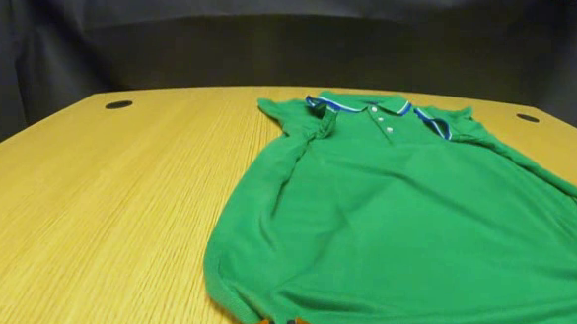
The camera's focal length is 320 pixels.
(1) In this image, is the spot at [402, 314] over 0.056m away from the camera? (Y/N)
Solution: Y
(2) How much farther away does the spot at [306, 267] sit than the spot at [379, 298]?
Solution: Roughly 0.023m
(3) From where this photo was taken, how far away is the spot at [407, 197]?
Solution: Roughly 0.239m
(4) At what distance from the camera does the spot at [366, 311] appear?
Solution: Roughly 0.141m
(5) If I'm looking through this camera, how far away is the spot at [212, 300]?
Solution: Roughly 0.155m
